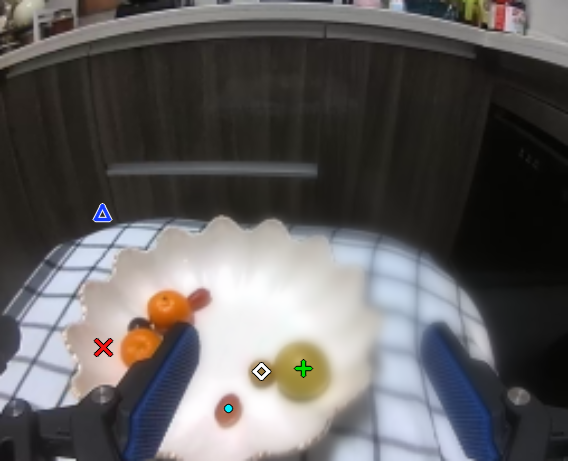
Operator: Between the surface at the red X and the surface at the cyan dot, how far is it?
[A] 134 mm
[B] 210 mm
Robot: [A]
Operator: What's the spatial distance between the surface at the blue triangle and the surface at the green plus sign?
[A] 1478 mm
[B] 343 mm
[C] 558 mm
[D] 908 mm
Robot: [D]
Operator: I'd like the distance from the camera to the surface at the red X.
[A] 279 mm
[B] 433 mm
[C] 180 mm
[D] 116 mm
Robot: [A]
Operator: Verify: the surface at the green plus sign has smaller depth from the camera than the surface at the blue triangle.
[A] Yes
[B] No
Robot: [A]
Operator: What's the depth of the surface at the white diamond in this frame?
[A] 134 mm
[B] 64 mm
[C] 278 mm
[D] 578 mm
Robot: [C]
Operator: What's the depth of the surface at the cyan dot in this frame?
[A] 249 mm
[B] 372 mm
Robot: [A]
